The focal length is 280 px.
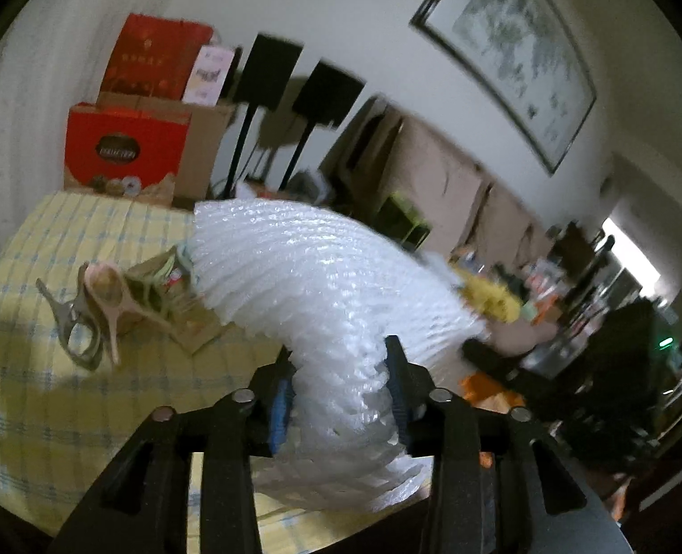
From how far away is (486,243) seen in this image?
1348 millimetres

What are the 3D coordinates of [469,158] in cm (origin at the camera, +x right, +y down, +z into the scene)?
(65.0, -59.4, 119.6)

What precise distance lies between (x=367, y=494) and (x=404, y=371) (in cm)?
5.4

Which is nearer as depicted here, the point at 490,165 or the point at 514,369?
the point at 514,369

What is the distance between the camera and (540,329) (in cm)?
140.4

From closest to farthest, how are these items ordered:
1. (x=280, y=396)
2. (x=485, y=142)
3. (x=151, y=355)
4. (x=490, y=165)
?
(x=280, y=396), (x=151, y=355), (x=485, y=142), (x=490, y=165)

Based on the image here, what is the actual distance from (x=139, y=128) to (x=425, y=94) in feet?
3.793

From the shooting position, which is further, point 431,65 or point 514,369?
point 431,65

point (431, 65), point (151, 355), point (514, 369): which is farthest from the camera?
point (431, 65)

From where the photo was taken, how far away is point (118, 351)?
0.563 ft

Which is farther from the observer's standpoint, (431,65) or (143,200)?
(431,65)

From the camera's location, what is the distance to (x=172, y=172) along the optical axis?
20.43 inches

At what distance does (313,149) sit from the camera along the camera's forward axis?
1094 millimetres

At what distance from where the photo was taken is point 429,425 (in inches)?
2.81

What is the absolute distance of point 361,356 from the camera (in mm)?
100

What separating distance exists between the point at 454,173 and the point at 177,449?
1260 millimetres

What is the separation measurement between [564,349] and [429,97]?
147.98 inches

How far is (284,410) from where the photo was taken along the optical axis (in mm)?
81

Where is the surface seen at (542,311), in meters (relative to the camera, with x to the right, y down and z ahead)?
(1.184, 0.209, 1.303)

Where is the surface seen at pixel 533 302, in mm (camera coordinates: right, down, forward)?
(1103, 152, 1298)

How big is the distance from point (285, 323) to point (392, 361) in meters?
0.045

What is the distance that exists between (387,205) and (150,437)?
716 millimetres

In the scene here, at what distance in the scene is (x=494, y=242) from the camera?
137.7 cm
